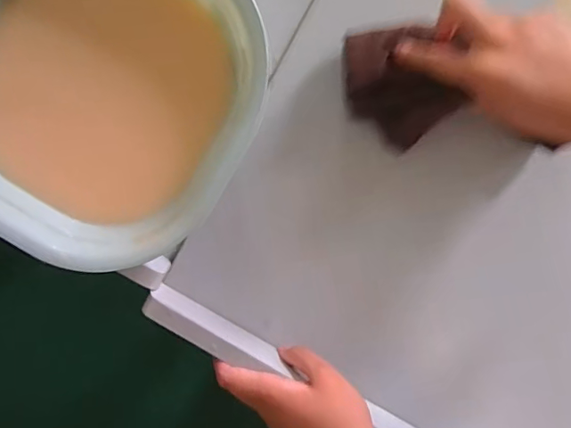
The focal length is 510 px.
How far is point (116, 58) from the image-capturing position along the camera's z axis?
1.205 feet

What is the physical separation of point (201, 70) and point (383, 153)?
0.512 feet

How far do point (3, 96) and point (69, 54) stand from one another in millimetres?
59

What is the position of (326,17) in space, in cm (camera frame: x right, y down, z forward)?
(3.2, -15.6, 39.8)

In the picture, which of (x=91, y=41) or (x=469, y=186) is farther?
(x=469, y=186)

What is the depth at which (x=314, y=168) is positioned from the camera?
0.41 metres

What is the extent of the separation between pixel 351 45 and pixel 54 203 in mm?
254

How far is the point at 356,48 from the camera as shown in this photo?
1.229 ft

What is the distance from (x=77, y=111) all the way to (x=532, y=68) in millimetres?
316

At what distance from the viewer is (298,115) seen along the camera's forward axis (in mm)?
402

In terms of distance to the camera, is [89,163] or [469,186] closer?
[89,163]

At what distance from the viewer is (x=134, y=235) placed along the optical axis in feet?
1.21

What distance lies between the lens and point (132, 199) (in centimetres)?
38.0

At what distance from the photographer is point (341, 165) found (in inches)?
16.16

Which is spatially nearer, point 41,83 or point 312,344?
point 41,83

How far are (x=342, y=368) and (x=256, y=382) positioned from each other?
7.6cm

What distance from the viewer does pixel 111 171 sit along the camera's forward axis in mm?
380

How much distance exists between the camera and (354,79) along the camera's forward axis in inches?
15.03

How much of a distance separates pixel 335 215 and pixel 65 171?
0.21 meters

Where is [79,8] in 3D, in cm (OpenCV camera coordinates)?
(-15.1, -15.1, 35.2)

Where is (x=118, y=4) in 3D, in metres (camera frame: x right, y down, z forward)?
(-0.123, -0.153, 0.353)
